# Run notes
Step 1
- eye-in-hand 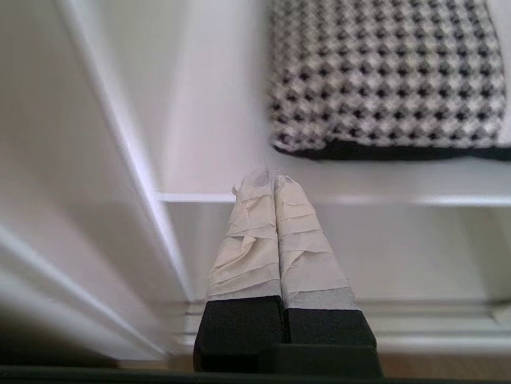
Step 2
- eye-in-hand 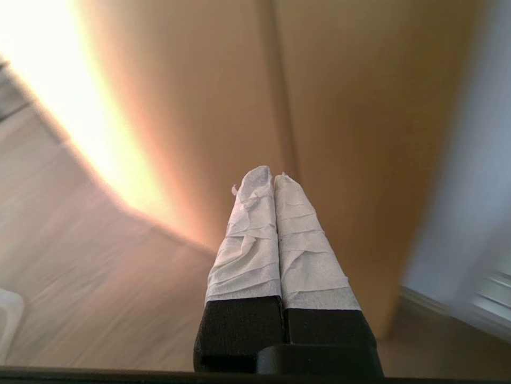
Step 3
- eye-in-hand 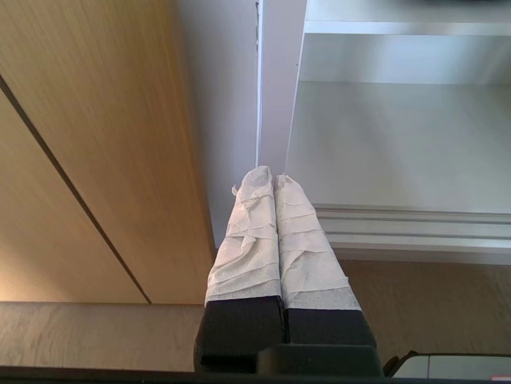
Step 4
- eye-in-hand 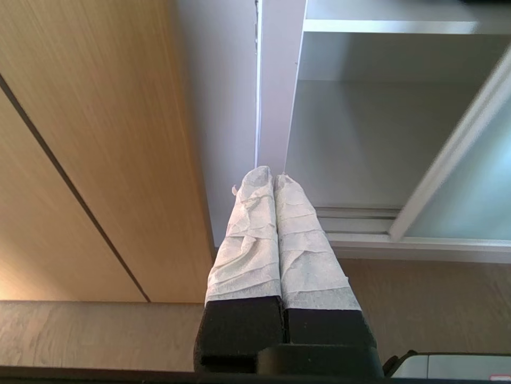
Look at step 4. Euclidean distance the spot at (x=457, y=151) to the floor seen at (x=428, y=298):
40 cm
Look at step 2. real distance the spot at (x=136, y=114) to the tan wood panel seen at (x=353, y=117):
38 cm
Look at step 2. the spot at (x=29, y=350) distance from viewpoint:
85 cm
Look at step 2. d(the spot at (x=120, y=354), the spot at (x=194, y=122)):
62 cm
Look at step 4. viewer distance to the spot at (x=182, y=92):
30 cm
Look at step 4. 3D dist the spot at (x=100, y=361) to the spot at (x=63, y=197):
45 cm
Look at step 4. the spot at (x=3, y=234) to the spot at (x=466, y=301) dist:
94 cm
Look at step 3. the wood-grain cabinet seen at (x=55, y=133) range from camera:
33 cm
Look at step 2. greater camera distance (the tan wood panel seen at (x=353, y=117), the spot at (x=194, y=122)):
the spot at (x=194, y=122)
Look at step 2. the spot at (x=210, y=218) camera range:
75 cm
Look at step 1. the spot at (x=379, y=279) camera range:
84 cm
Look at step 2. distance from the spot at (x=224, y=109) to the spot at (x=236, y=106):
2 cm
